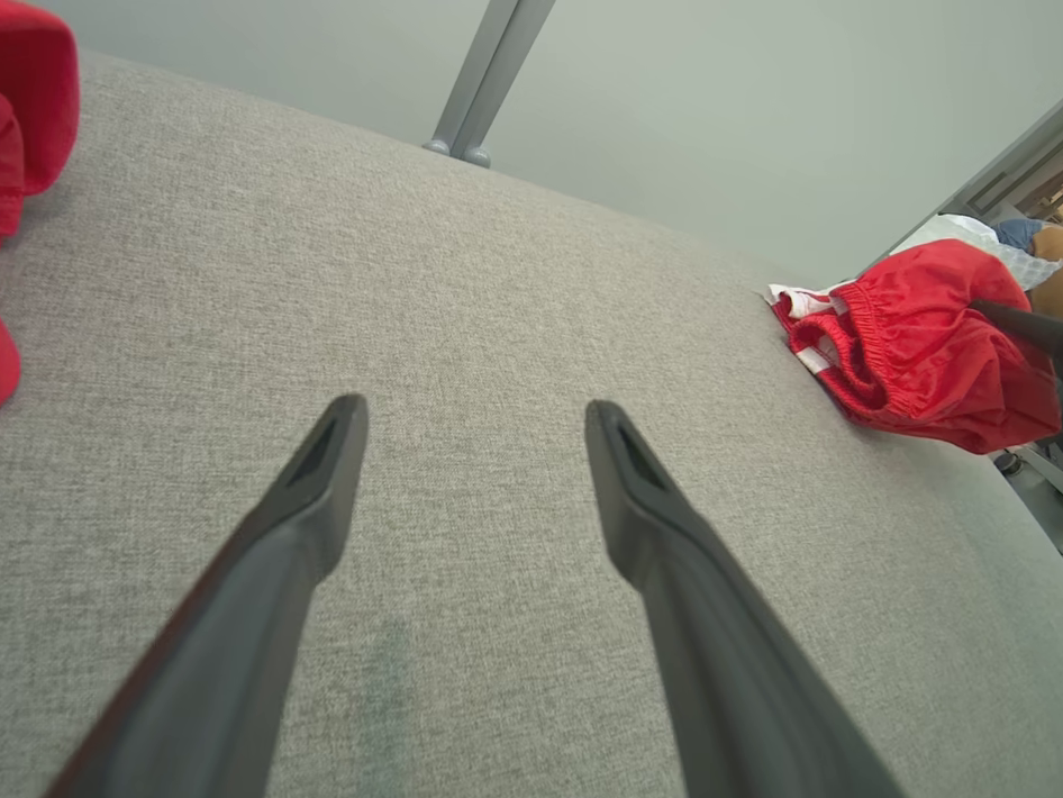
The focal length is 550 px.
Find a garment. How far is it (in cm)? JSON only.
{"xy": [926, 374], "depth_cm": 33.9}
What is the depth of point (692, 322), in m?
0.340
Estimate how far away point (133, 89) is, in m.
0.245
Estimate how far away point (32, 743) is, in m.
0.107
